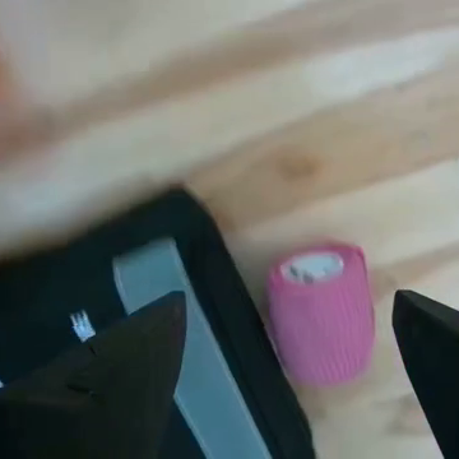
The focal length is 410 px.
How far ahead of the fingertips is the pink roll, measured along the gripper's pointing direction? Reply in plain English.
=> Counting only the direction the gripper points, the pink roll is ahead of the jaw tips by 6.0cm.
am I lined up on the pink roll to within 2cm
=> no
